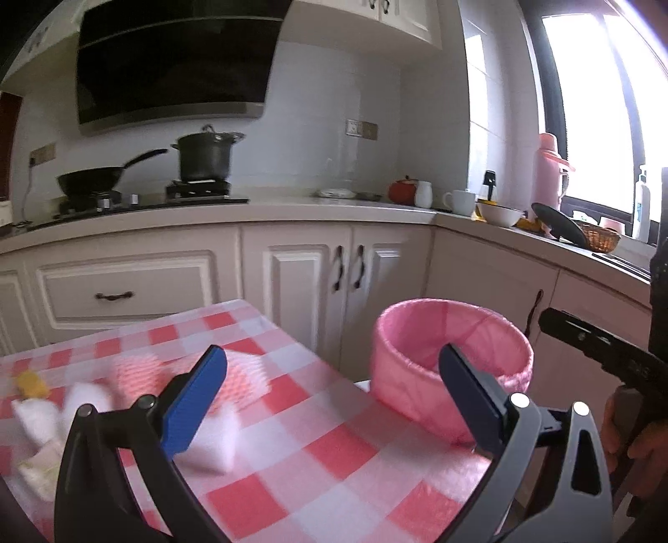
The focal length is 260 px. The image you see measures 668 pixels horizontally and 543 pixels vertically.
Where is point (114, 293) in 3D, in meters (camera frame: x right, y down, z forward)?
(-0.580, 0.050, 0.497)

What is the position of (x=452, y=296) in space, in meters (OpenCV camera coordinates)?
(0.372, 0.068, 0.741)

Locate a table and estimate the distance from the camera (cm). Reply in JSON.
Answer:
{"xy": [317, 455], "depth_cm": 21.4}

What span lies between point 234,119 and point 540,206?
1.22 meters

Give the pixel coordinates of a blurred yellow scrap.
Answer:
[31,384]

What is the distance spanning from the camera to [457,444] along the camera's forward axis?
22.0 centimetres

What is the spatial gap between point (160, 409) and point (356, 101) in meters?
1.41

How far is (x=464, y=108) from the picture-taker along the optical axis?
0.79 meters

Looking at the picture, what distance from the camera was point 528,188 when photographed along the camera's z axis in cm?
88.9

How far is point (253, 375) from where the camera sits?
0.855 feet

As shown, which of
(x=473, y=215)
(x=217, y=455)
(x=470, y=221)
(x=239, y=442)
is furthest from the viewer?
(x=473, y=215)

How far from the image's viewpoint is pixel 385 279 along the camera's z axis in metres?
0.79

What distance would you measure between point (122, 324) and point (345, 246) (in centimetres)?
67.9

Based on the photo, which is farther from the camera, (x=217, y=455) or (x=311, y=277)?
(x=311, y=277)

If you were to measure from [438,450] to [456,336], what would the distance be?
0.25 metres

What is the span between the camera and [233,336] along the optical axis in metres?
0.41

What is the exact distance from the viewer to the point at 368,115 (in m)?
1.15

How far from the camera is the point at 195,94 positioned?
2.382 ft

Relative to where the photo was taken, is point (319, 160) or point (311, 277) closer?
point (311, 277)
